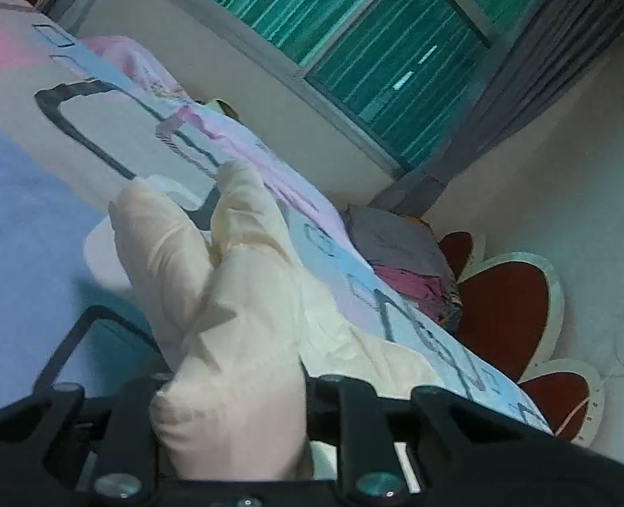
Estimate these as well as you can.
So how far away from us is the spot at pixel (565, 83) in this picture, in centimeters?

roughly 198.4 centimeters

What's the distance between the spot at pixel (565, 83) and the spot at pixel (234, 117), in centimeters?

roughly 176.0 centimeters

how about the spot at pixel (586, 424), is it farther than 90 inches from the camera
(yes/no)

no

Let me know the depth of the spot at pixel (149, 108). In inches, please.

roughly 24.1 inches

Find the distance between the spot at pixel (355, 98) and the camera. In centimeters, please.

roughly 202.1 centimeters

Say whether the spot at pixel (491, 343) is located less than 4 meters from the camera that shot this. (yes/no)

yes

